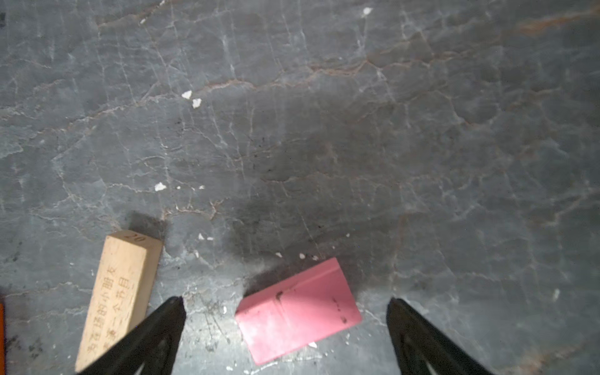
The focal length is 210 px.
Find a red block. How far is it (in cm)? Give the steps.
Pixel: (303, 309)
Edges: (242, 334), (349, 289)
Apparent size = √((349 − 242)² + (334 − 289)²) = 116 px
True size ≈ 5.8 cm
Distance from the camera = focal length × true size / apparent size = 210 × 5.8 / 116 = 10.5 cm
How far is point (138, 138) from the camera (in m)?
0.125
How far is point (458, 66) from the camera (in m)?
0.113
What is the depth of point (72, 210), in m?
0.128
